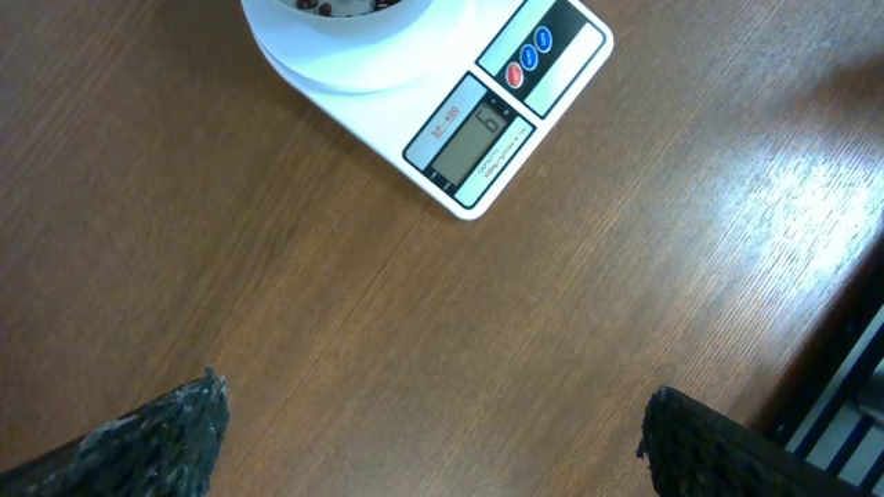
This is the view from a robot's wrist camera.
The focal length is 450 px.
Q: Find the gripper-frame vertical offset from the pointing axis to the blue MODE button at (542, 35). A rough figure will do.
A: For the arm to point straight at the blue MODE button at (542, 35), its up/down shift in the gripper's own frame is 0.07 meters up.
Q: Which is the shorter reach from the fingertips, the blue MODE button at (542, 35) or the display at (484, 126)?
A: The answer is the display.
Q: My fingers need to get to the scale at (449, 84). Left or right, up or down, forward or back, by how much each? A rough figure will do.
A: Roughly 0.00 meters to the right, 0.04 meters up and 0.22 meters forward.
